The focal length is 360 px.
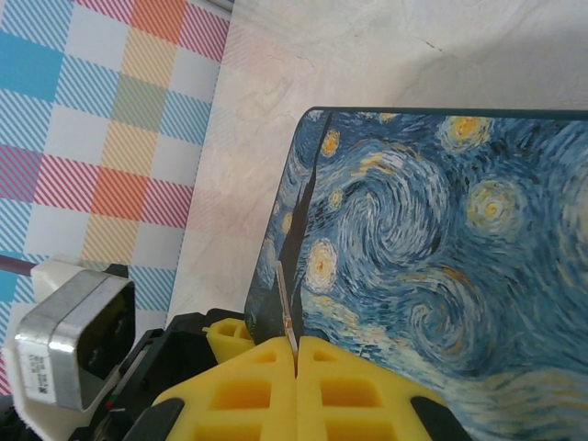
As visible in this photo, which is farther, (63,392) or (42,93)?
(42,93)

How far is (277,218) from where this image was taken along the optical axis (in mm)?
196

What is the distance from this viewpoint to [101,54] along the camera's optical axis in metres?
0.637

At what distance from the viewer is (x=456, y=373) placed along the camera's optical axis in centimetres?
9.3

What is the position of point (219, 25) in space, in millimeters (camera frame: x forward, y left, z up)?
(729, 144, 400)

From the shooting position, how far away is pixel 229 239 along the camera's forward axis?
1.530ft

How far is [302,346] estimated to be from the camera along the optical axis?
8.4 cm

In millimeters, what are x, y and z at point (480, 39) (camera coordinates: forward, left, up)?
(193, -103, 99)

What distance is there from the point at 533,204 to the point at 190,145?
0.710 meters

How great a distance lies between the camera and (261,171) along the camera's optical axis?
41.6cm

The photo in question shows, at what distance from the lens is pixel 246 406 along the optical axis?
0.240 feet

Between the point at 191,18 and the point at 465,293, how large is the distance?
775 millimetres

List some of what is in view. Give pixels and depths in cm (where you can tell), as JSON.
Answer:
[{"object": "key", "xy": [287, 308]}, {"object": "tin", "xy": [441, 248], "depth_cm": 10.4}]

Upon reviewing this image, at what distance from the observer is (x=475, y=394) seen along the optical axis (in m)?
0.088

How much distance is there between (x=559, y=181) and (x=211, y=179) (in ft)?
1.767

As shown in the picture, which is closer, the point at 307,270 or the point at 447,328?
the point at 447,328

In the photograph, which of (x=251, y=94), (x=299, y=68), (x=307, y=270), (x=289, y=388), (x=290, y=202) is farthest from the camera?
(x=251, y=94)

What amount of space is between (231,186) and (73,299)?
1.185 feet
